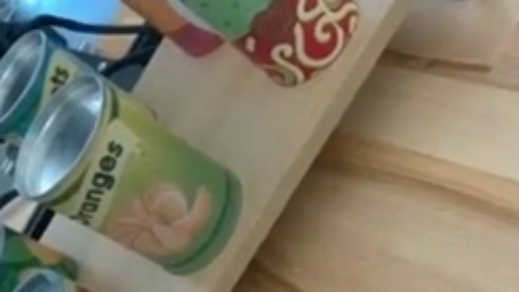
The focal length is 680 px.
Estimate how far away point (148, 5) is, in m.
0.416
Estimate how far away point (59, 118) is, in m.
0.336
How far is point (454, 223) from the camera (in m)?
0.323
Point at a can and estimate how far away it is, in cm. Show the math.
Pixel: (133, 194)
Edge pixels: (31, 119), (235, 224)
Apparent span = sqrt((235 - 31)^2 + (224 - 119)^2) = 229 px
True span: about 11.8 cm
Distance from the camera = focal length * true span / apparent span = 680 * 11.8 / 229 = 35.0 cm
